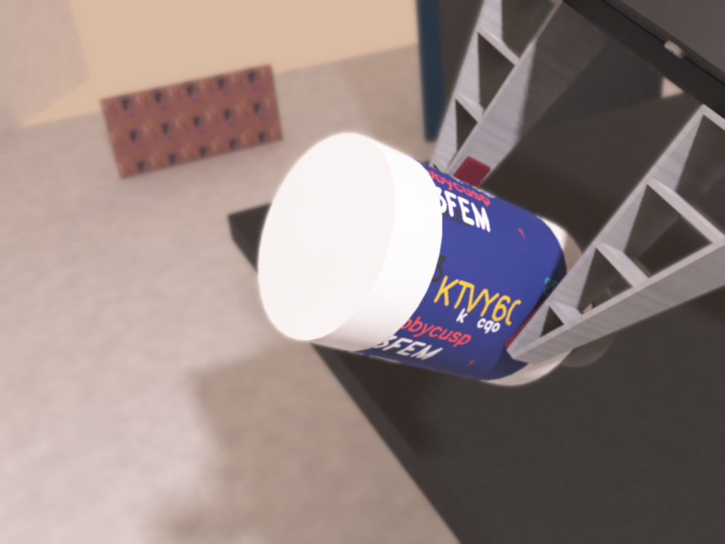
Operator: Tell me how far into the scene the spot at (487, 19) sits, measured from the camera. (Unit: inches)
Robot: 9.1 inches
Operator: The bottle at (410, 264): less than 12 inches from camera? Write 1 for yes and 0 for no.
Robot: 1
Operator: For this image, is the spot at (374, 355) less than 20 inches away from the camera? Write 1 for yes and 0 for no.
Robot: 1
